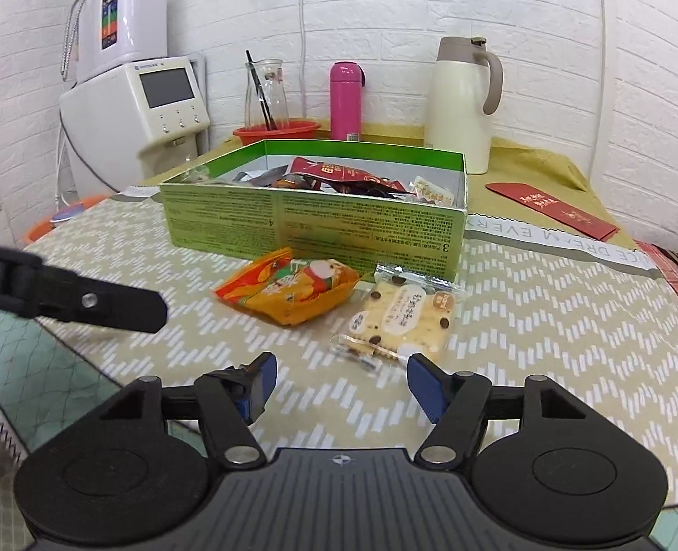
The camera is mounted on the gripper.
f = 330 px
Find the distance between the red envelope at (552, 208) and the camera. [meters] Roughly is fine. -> 0.42 m
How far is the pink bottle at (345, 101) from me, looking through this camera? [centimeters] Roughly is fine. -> 60 cm
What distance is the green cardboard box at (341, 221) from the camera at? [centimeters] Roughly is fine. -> 24 cm
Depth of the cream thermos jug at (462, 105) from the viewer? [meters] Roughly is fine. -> 0.50 m
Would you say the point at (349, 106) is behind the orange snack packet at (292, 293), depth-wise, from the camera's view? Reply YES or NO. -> YES
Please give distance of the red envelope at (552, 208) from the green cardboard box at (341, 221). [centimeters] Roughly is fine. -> 37 cm
